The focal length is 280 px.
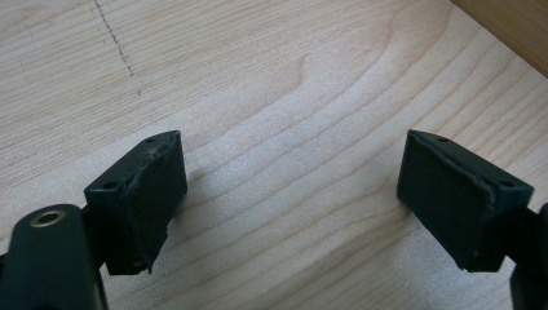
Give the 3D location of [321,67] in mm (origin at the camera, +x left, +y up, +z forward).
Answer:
(-21, 39, 125)

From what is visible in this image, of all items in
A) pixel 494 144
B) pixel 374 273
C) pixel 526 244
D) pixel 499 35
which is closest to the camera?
pixel 526 244

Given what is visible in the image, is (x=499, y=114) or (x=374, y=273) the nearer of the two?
(x=374, y=273)

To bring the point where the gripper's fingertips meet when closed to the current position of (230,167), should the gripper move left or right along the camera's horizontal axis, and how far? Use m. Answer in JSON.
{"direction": "left", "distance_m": 0.026}

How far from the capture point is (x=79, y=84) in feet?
0.391

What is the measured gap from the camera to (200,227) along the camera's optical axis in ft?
0.312

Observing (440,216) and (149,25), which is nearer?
(440,216)

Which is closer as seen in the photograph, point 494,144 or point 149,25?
point 494,144

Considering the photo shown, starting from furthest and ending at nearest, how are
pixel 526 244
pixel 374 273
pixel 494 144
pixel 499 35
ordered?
pixel 499 35 > pixel 494 144 > pixel 374 273 > pixel 526 244

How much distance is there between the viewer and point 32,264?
45 millimetres

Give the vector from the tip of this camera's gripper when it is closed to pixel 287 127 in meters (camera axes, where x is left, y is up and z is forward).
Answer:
(0.005, 0.013, 0.000)

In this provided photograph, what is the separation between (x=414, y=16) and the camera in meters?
0.139

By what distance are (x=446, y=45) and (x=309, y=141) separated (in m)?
0.085

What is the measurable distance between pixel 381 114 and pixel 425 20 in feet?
0.208

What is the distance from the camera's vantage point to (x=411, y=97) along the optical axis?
0.390 feet

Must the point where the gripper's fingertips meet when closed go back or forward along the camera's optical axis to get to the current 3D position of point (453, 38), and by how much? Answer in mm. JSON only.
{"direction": "forward", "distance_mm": 22}

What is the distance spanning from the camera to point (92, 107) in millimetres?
114

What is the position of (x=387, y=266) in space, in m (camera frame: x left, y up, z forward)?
(-0.037, -0.036, 0.091)

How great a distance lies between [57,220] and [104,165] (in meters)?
0.054

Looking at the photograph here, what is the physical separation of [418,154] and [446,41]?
86 millimetres

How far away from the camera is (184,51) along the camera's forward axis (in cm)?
12.8

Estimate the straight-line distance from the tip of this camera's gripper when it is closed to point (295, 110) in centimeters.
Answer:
2.1

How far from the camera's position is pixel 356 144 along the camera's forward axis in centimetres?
10.9

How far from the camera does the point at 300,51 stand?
0.423ft

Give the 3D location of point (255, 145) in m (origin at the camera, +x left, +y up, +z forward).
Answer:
(0.007, 0.004, 0.109)

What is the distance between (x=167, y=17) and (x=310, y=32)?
71mm

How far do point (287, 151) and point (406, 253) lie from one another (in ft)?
0.176
